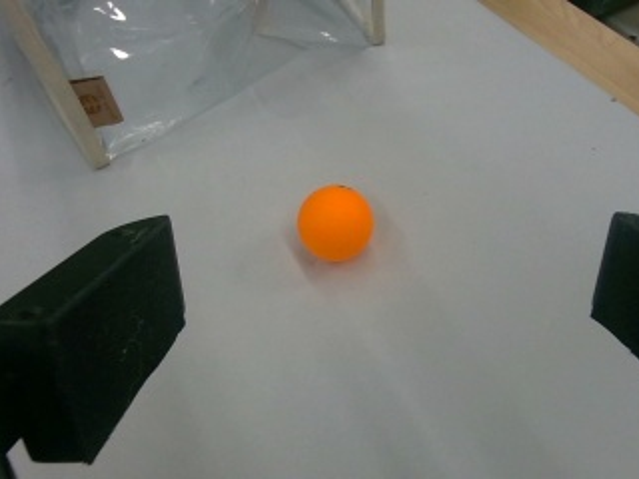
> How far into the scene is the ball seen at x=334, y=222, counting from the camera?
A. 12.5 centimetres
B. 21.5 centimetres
B.
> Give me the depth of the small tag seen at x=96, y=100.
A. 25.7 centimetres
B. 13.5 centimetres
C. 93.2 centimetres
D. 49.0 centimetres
A.
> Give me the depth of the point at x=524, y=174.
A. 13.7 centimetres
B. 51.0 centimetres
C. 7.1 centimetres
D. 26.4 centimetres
D.
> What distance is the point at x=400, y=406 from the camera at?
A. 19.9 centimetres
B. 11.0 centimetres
A.
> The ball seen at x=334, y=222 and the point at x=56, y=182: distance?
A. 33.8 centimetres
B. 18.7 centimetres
B.
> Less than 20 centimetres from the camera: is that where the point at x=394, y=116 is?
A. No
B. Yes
A.
